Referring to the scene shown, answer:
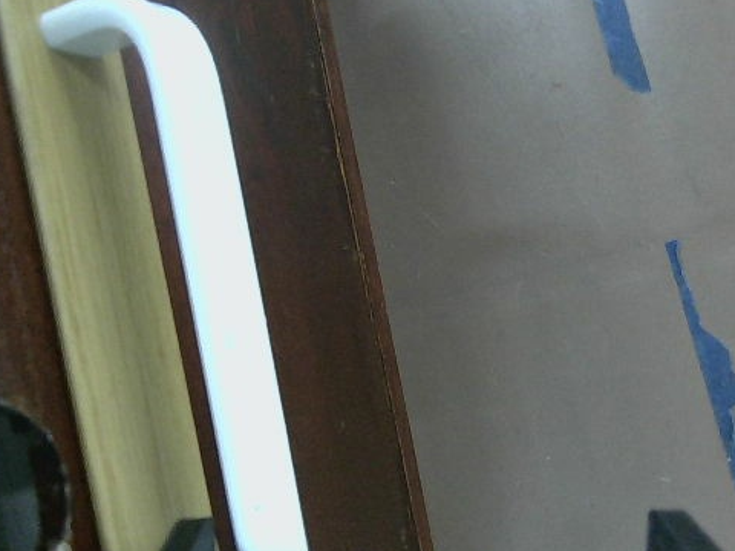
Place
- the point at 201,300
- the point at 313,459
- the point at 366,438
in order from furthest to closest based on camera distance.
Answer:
the point at 366,438
the point at 313,459
the point at 201,300

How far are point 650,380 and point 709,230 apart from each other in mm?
57

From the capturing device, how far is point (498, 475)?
282 millimetres

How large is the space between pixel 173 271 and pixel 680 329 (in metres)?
0.174

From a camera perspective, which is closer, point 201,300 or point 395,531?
point 201,300

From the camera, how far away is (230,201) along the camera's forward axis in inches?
5.21

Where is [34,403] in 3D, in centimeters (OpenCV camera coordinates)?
(-6.1, 2.4, 13.1)

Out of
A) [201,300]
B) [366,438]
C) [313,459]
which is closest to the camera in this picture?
[201,300]

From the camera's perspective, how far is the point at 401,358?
0.295 metres

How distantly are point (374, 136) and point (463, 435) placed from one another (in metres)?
0.127

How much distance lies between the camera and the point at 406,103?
0.281m

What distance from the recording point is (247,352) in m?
0.130

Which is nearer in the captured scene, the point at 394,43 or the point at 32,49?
the point at 32,49

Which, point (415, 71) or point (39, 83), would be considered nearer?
point (39, 83)

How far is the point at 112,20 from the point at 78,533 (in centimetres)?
9.7

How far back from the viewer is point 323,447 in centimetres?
23.8

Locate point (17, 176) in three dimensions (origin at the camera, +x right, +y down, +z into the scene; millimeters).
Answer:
(-67, -19, 136)

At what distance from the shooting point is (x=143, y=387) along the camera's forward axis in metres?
0.148

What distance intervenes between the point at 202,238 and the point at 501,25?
0.577 ft

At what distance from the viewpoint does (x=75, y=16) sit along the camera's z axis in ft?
0.447

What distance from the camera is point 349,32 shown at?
289 millimetres

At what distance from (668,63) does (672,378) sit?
0.109m

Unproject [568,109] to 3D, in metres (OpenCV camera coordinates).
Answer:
(0.072, -0.060, 0.253)
